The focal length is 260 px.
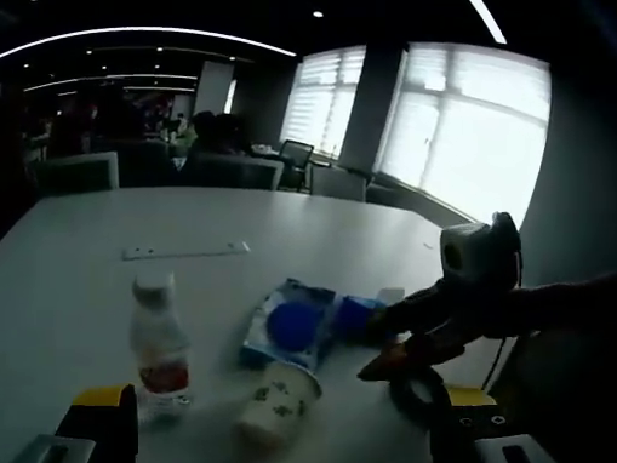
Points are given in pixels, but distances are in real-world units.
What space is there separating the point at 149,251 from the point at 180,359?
1.396ft

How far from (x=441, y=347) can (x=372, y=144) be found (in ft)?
10.644

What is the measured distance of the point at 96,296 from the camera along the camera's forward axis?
1.120 feet

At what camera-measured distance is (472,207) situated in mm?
2112

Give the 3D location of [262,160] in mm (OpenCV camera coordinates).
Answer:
(-235, -374, 1298)

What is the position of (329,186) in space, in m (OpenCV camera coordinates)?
(0.128, -0.285, 1.594)

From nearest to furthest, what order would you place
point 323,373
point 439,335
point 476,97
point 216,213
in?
point 439,335
point 323,373
point 216,213
point 476,97

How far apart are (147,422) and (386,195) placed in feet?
9.610

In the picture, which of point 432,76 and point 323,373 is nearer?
point 323,373

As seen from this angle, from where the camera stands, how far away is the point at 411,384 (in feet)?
1.064

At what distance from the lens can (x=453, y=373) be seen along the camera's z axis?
0.356 meters

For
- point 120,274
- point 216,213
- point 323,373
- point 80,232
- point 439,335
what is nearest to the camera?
point 439,335

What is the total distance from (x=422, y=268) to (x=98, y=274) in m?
0.849

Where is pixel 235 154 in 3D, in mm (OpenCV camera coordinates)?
(-372, -410, 1271)

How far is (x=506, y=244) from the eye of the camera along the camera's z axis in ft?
0.568

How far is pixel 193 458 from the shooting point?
0.171 metres

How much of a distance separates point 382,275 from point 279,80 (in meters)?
5.474

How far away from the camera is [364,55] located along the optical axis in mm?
3114

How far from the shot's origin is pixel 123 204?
738 millimetres

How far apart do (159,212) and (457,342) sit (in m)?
0.825

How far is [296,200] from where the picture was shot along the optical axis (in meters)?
1.078

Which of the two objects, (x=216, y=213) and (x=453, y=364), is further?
(x=216, y=213)

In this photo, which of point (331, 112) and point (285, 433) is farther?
point (331, 112)
